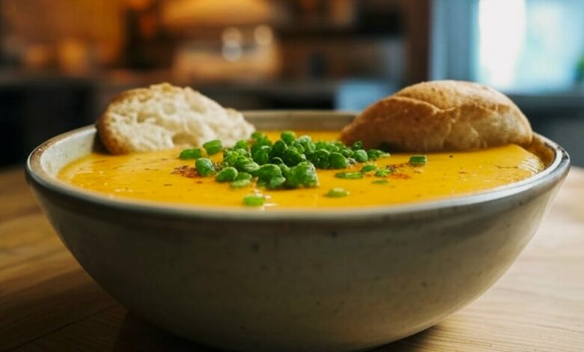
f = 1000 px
Give me the longest visible dimension of the bowl rim.
151 mm.
